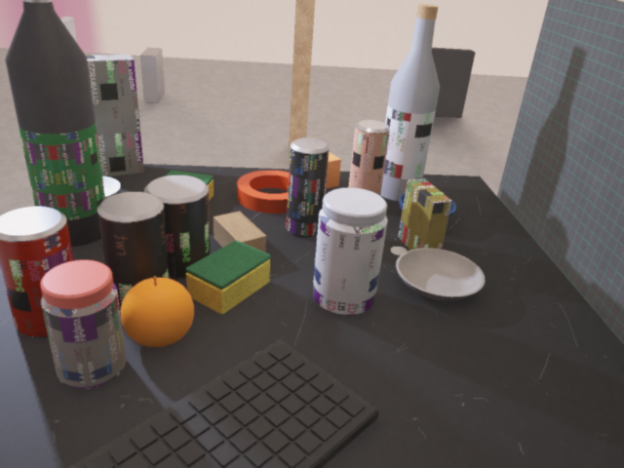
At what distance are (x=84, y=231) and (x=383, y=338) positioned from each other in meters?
0.41

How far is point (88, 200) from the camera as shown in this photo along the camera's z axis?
69.4 cm

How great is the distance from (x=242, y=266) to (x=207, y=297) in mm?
53

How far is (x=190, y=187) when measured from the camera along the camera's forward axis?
25.07 inches

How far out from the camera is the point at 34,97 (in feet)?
2.00

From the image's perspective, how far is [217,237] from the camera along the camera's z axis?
74.2 cm

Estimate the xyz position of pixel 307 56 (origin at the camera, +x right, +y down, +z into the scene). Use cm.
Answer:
(-2.3, -93.4, 282.5)

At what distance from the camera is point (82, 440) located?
0.45 m

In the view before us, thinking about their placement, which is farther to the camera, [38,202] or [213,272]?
[38,202]

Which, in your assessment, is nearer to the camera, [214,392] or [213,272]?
[214,392]

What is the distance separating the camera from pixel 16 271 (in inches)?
20.07

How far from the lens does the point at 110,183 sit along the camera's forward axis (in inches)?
33.52

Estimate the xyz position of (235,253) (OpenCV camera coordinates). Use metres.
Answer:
(-0.092, 0.024, 0.646)

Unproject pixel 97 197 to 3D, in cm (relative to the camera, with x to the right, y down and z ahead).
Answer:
(-28.1, -4.8, 70.7)

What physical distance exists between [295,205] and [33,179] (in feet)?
1.10

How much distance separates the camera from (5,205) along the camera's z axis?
2.29 m

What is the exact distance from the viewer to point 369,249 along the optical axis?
576 millimetres

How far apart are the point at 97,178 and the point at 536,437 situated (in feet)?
1.92

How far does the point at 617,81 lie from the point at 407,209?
320mm

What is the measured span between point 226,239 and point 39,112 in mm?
267

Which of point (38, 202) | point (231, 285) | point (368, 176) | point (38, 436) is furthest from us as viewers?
point (368, 176)

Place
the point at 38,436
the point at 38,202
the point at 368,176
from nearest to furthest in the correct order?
the point at 38,436 → the point at 38,202 → the point at 368,176
